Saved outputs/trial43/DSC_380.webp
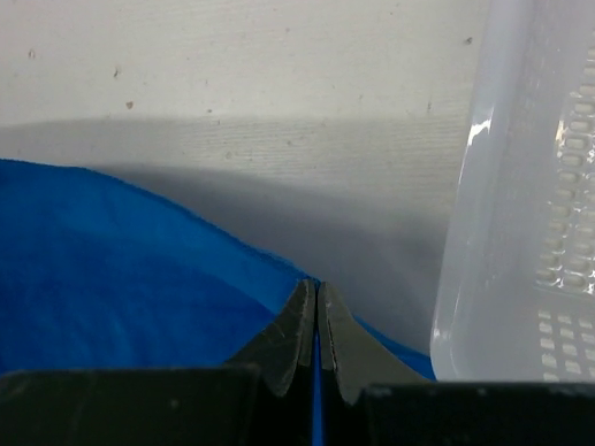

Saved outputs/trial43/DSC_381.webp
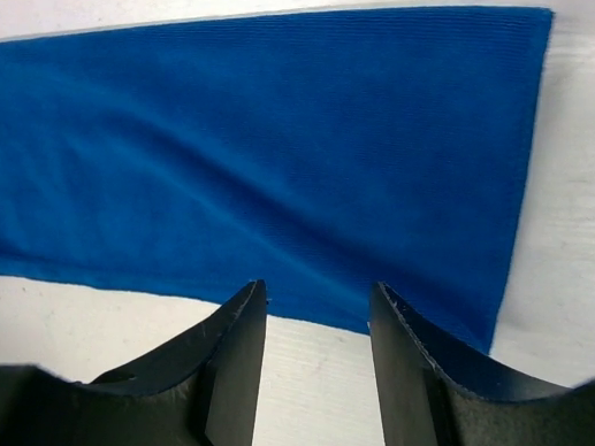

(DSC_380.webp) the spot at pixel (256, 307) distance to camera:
32.7 centimetres.
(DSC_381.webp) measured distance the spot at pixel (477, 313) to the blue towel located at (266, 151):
12.1 centimetres.
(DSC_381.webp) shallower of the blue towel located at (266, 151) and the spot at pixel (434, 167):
The spot at pixel (434, 167).
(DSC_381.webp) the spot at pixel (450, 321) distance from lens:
20.0 centimetres.
